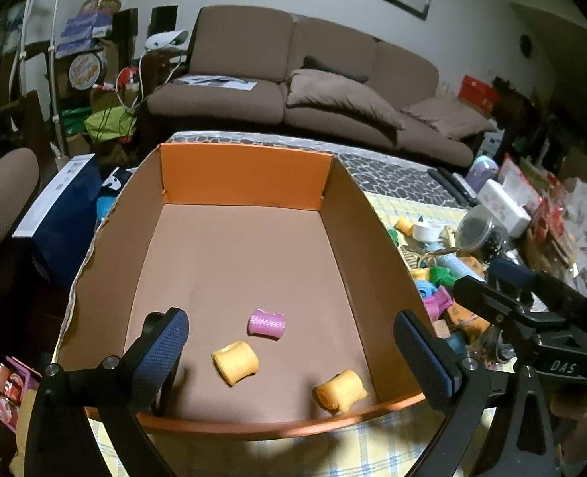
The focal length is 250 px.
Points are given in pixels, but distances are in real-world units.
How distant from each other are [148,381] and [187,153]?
0.898 ft

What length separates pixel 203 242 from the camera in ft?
0.924

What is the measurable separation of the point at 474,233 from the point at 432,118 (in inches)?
54.42

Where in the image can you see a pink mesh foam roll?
[267, 322]

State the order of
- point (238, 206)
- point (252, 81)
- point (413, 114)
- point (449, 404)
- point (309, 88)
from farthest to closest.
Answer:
1. point (413, 114)
2. point (252, 81)
3. point (309, 88)
4. point (238, 206)
5. point (449, 404)

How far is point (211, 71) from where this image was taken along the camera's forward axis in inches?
45.64

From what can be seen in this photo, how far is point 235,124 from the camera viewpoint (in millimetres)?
929

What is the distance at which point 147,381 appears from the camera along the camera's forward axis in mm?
65

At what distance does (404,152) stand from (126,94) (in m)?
1.404

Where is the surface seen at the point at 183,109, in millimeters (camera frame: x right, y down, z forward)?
(-444, -524, 826)

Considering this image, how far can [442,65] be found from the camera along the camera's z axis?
1.427 m

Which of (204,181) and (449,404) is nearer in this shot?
(449,404)

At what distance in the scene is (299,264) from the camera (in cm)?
28.9

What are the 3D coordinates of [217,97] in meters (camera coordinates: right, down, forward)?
(-0.304, -0.570, 0.840)

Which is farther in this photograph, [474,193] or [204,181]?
[474,193]

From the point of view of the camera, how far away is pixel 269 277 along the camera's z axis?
0.266 m

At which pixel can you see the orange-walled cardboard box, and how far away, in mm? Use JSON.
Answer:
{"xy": [241, 178], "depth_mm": 313}

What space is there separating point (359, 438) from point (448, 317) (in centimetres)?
17.7

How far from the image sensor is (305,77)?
0.901 m
